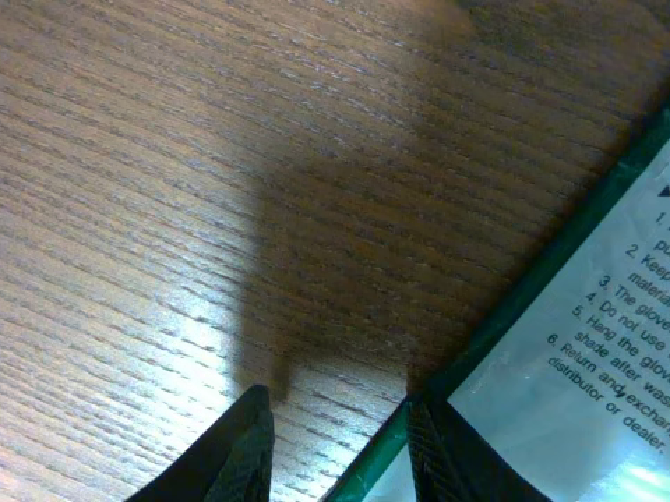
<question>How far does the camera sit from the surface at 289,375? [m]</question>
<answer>That's 0.099 m.</answer>
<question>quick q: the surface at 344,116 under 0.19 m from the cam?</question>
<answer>yes</answer>
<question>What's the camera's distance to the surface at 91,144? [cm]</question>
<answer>I'd say 9.3 cm.</answer>
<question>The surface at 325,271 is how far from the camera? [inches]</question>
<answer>Close to 3.7 in.</answer>
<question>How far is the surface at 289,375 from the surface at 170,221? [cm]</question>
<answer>Roughly 4.2 cm.</answer>
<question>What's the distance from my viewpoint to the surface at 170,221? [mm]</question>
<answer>The camera is 95 mm from the surface at 170,221.</answer>
